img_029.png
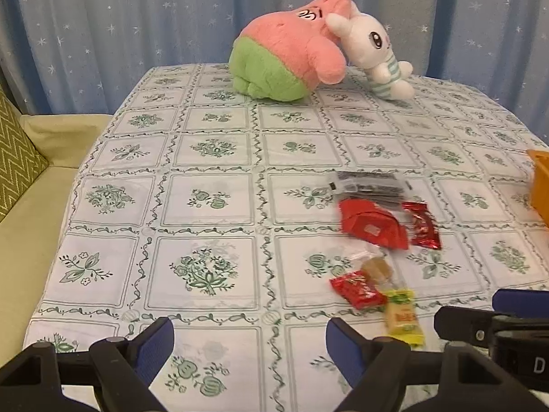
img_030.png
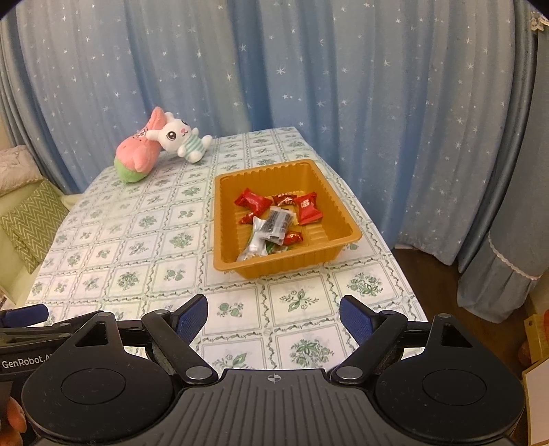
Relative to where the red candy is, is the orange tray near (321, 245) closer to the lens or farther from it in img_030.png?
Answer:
closer
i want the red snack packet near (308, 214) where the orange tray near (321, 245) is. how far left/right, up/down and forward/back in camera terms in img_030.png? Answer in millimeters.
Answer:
right by 2 / down by 53 / back by 123
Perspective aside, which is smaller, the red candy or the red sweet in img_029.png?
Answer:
red candy
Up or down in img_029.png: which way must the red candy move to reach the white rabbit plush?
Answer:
up
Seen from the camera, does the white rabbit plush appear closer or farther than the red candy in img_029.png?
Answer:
farther
